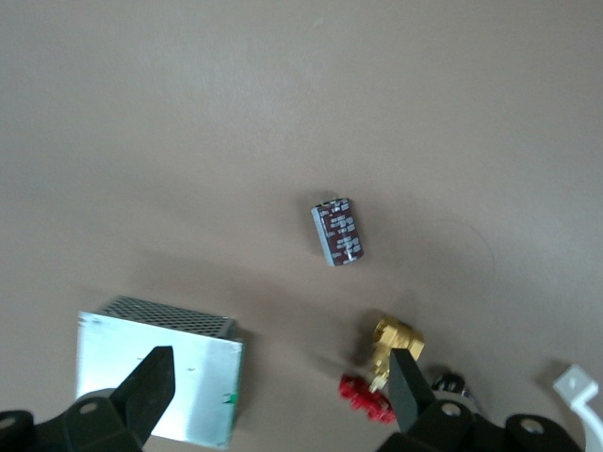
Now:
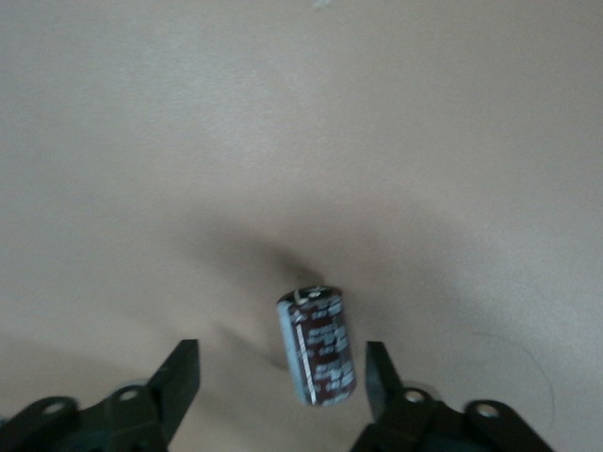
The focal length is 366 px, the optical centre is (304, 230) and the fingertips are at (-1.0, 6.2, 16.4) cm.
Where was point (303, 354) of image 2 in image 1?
[329, 234]
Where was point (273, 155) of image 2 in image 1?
[299, 121]
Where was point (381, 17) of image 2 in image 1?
[358, 26]
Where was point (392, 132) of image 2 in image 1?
[371, 97]
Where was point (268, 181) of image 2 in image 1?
[298, 137]
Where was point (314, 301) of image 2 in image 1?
[332, 203]
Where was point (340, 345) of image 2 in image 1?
[350, 227]
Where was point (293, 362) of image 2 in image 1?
[324, 241]
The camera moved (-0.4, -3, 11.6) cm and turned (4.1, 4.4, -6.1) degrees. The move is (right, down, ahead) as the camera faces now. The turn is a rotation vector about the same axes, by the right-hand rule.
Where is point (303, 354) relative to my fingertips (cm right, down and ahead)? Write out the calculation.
Match in image 1: (329, 234)
Lens distortion: small
Corrected for the turn = (329, 234) rotated by (-4.1, -4.4, 6.1) degrees = (299, 261)
Shift in y = 261 - 354 = -93 px
Pixels from centre = 261 - 230 = 31 px
Depth = (focal length · move down - pixels from centre · move ahead) / shift = (366 · (-3) - 31 · 11.6) / (-93) = (-1098 - 359.6) / (-93) = -1457.6 / (-93) = 15.7 cm
Right of the camera = (x - centre x) · depth / focal length = (303 - 304) · 15.7 / 366 = 0.0 cm
Down from the camera = (y - centre y) · depth / focal length = (354 - 230) · 15.7 / 366 = 5.3 cm
From the fingertips = (right, down, depth) - fingertips = (0.0, 5.3, 15.7) - (-1.0, 6.2, 16.4) = (1.0, -0.9, -0.7) cm
Would the fingertips close on that exact spot? yes
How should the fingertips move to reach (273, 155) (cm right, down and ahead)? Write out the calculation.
Match in image 1: (299, 121)
Lens distortion: small
Corrected for the turn = (299, 121) rotated by (-4.1, -4.4, 6.1) degrees = (281, 147)
Shift in x = 281 - 273 = 8 px, too small to triangulate
Depth ≈ 17.6 cm
Right of the camera = (x - centre x) · depth / focal length = (273 - 304) · 17.6 / 366 = -1.5 cm
Down from the camera = (y - centre y) · depth / focal length = (155 - 230) · 17.6 / 366 = -3.6 cm
From the fingertips = (right, down, depth) - fingertips = (-1.5, -3.6, 17.6) - (-1.0, 6.2, 16.4) = (-0.5, -9.8, 1.2) cm
Would the fingertips close on that exact spot? no
